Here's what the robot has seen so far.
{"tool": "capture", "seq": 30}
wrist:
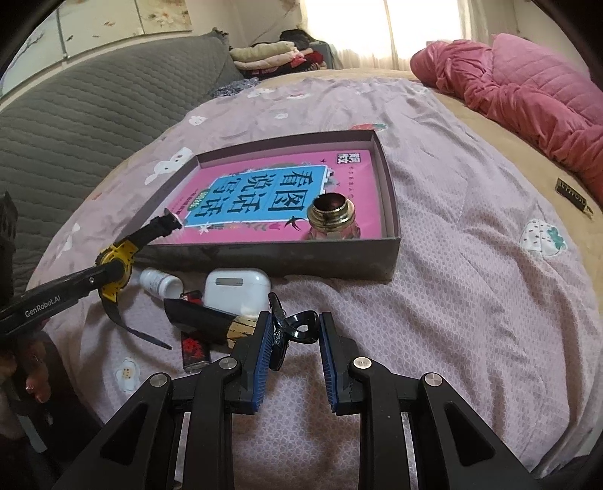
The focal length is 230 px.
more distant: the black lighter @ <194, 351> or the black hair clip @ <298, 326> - the black lighter
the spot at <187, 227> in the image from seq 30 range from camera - 25.1 centimeters
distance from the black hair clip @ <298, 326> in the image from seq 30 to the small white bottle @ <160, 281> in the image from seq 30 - 14.7 centimeters
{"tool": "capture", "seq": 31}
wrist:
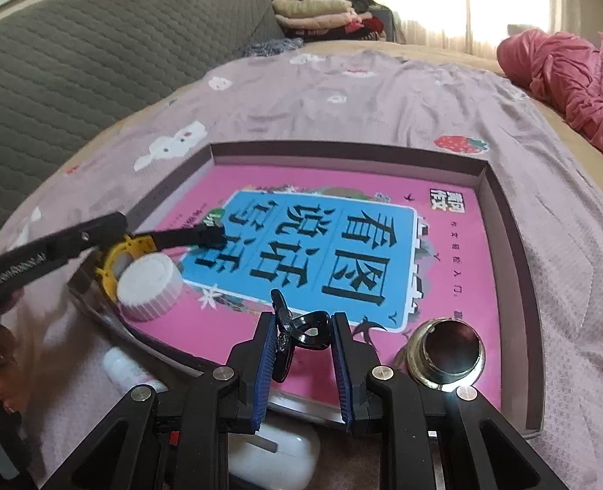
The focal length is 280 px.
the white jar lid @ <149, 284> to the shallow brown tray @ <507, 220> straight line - 25.1 centimeters
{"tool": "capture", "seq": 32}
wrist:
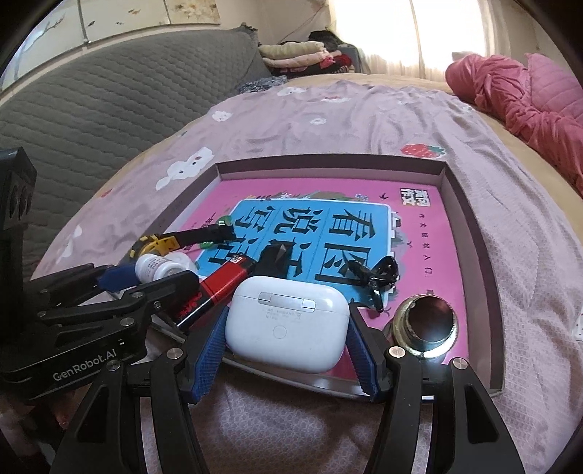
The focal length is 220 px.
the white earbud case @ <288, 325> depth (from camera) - 9.4 centimeters
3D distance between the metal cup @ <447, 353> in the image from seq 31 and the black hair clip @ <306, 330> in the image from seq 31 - 6.2 centimeters
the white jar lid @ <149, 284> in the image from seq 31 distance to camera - 16.3 centimeters
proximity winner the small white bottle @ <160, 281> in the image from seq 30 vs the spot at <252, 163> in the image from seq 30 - the small white bottle @ <160, 281> in the image from seq 30
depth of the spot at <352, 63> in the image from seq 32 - 166.6 centimeters
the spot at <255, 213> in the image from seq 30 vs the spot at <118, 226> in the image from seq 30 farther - the spot at <118, 226> in the image from seq 30
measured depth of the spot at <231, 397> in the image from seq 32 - 11.9 centimeters
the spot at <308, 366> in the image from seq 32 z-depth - 8.7 centimeters
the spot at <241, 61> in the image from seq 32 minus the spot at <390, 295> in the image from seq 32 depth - 93.2 centimeters
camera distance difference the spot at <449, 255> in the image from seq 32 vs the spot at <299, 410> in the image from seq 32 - 3.5 centimeters
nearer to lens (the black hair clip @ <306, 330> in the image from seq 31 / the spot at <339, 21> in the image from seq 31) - the black hair clip @ <306, 330> in the image from seq 31
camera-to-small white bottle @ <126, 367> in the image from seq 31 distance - 13.0 centimeters
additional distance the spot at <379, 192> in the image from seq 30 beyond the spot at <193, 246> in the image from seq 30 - 4.3 centimeters
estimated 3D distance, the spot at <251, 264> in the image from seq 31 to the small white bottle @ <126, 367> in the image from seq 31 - 11.0 centimeters
